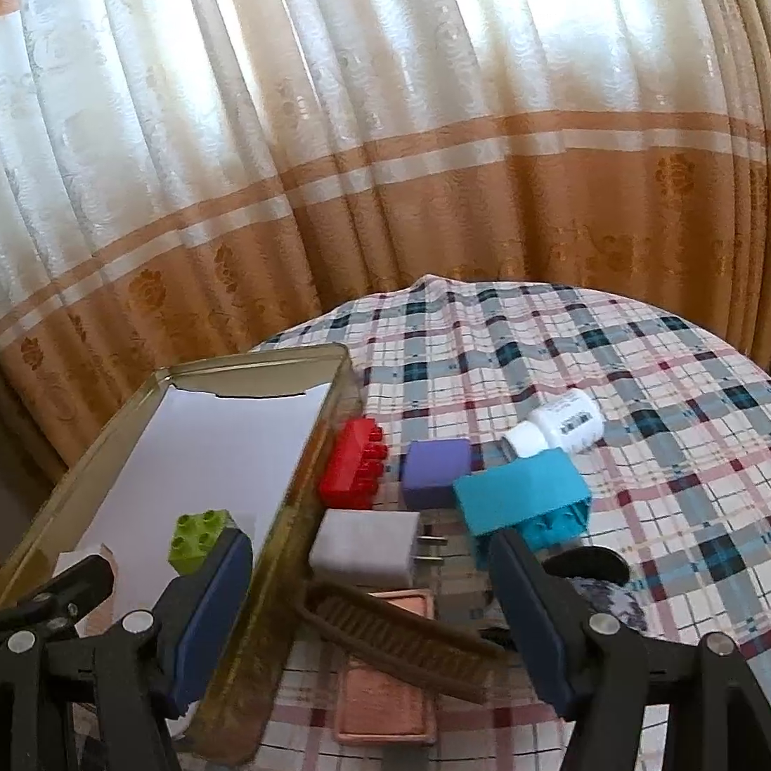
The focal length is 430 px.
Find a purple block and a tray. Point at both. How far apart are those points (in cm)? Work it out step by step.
Purple block: at (434, 473), depth ~ 24.2 cm
Tray: at (294, 501), depth ~ 21.2 cm
Offset in the image plane ~ 7.6 cm
Depth offset = 24.2 - 21.2 = 3.0 cm
Total distance = sqrt(offset in the image plane**2 + depth offset**2) = sqrt(7.6**2 + 3.0**2) = 8.2 cm
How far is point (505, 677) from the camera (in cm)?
15.8
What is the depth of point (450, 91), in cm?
42.9
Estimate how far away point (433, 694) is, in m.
0.151
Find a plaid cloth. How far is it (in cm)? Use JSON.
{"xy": [715, 501], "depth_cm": 17.8}
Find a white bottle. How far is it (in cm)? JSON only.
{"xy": [561, 427], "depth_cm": 22.4}
